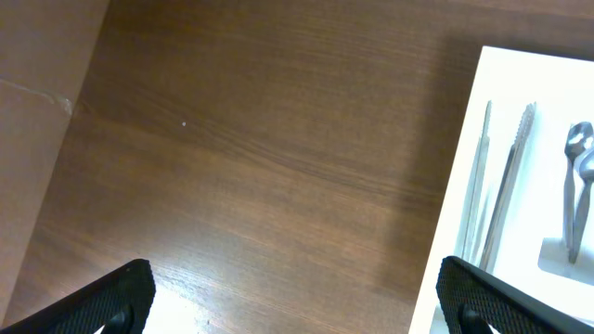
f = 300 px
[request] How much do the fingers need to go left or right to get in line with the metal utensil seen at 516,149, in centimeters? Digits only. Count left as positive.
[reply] -25.5
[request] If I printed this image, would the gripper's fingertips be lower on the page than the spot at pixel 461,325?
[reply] no
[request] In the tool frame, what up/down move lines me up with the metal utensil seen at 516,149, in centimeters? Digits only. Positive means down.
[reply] 6.2
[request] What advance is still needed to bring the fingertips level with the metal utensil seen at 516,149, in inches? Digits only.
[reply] 9.9
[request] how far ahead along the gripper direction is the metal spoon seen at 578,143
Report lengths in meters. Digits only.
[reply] 0.238
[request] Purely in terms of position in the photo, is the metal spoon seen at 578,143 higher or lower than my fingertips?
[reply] higher
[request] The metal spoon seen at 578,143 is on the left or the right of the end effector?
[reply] right
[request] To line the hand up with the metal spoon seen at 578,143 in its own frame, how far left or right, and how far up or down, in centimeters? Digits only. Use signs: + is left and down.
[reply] -31.0, 4.8
